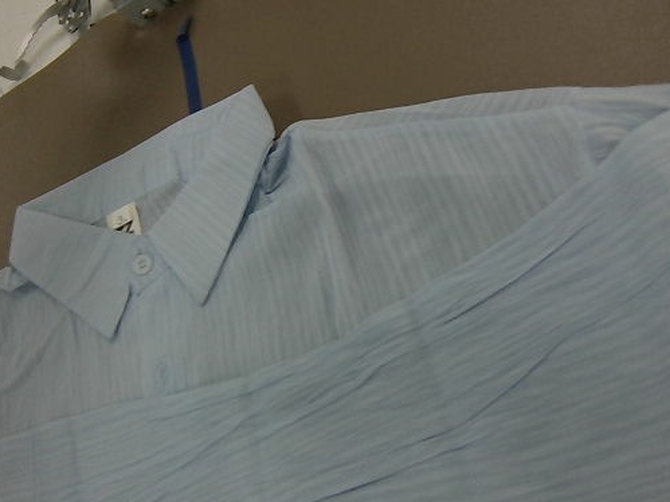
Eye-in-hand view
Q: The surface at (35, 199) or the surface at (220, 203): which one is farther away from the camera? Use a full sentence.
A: As for the surface at (35, 199) and the surface at (220, 203), the farther away is the surface at (35, 199).
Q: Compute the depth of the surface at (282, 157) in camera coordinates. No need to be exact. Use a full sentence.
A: From the viewpoint of this photo, the surface at (282, 157) is 340 millimetres away.
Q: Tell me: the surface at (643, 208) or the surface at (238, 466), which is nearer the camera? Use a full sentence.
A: From the camera's viewpoint, the closer of the surface at (643, 208) and the surface at (238, 466) is the surface at (643, 208).
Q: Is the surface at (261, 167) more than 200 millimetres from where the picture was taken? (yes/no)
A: Yes
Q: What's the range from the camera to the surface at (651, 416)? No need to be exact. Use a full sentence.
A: The distance between the lens and the surface at (651, 416) is 227 millimetres.
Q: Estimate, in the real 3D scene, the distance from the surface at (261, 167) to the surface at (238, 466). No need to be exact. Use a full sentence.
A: The vector from the surface at (261, 167) to the surface at (238, 466) has a length of 154 millimetres.
